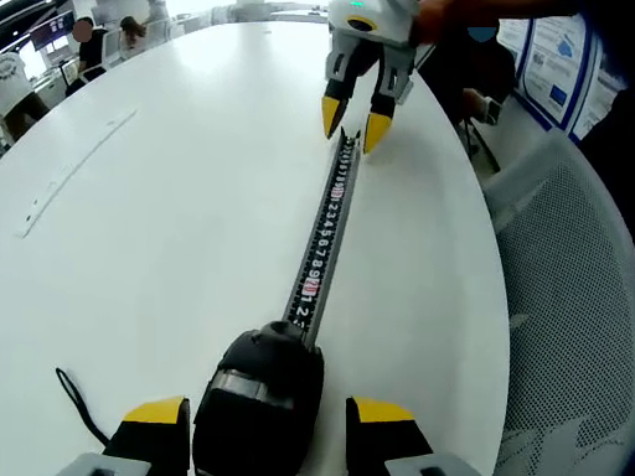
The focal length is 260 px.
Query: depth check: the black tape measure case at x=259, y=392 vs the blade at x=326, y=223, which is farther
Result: the blade
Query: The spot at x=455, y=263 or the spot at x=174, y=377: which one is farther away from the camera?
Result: the spot at x=455, y=263
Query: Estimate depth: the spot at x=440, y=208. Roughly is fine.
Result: 27 cm
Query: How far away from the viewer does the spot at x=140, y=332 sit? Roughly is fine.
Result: 16 cm
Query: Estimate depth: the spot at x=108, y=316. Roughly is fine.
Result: 16 cm
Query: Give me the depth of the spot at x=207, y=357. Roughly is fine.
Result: 16 cm
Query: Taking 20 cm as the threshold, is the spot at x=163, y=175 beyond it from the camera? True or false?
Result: true
